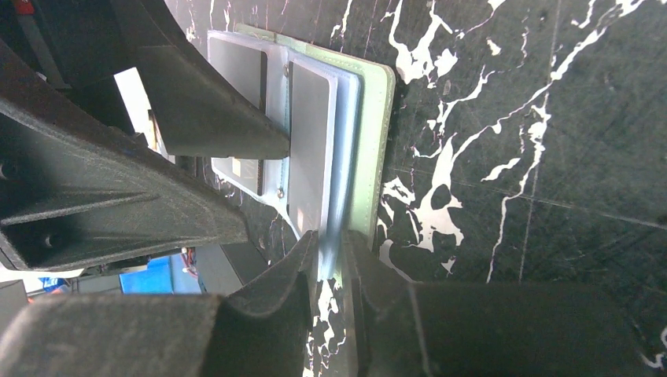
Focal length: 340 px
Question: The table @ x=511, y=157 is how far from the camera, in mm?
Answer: 89 millimeters.

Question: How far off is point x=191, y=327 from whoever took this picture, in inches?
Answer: 1.3 inches.

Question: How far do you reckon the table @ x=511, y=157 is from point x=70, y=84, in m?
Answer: 0.168 meters.

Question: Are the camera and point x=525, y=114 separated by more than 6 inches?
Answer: No.

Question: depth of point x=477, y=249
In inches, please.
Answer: 4.0 inches.

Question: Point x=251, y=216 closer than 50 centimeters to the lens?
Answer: Yes.

